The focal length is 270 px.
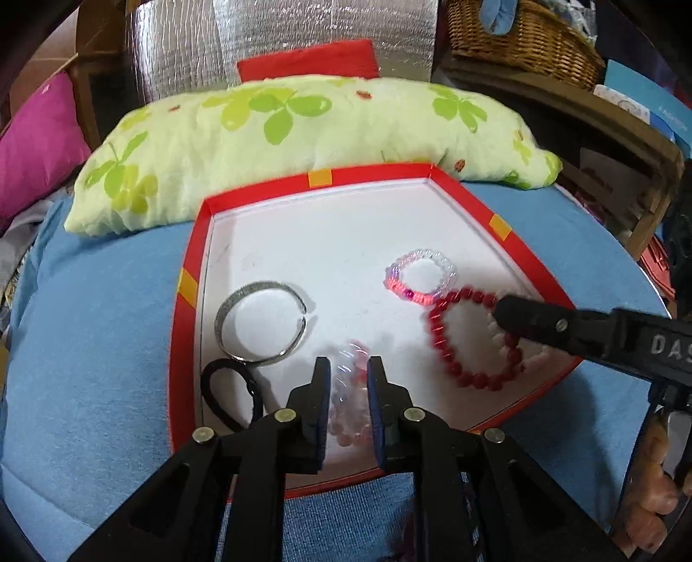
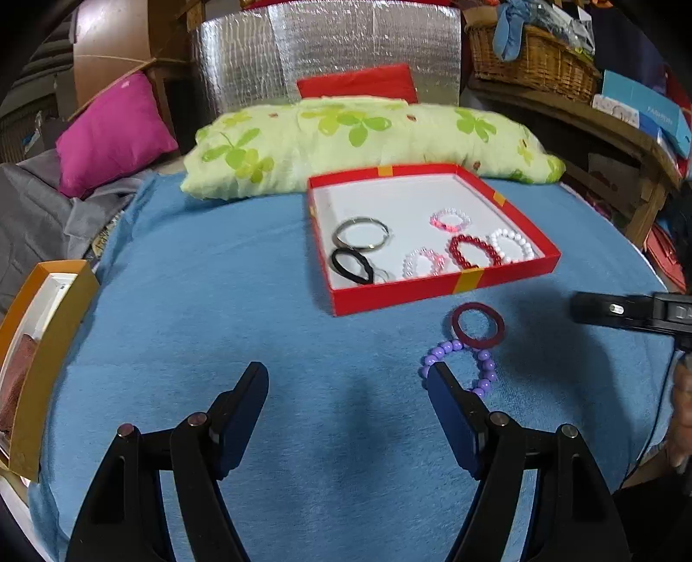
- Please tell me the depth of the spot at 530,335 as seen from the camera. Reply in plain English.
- Looks like 196 mm.
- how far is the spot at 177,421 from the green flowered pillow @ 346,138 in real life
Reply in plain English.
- Close to 437 mm.
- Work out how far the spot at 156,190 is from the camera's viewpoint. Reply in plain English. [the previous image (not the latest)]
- Approximately 217 mm.
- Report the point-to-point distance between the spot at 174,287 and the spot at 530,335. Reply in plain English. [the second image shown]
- Around 388 mm.
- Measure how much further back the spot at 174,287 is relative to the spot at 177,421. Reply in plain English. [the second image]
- The spot at 174,287 is 112 mm farther back.
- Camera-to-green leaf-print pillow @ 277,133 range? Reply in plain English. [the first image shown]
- Approximately 232 mm.
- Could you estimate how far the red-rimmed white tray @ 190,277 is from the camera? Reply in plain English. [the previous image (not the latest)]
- Roughly 175 mm from the viewpoint.
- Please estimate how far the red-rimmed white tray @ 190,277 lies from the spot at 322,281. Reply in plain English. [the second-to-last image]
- Just about 101 mm.
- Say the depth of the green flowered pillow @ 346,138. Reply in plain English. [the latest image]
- Roughly 376 mm.
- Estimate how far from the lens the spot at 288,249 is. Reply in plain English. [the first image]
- Close to 215 mm.
